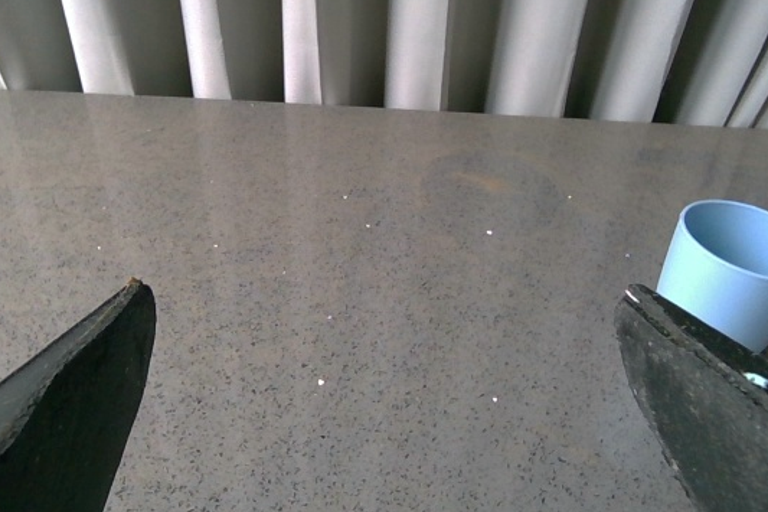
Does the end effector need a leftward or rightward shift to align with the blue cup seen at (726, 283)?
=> right
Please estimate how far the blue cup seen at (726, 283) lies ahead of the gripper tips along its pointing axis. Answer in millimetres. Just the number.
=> 179
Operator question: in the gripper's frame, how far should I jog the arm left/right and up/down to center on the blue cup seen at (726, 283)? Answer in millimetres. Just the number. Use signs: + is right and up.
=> 224, -148
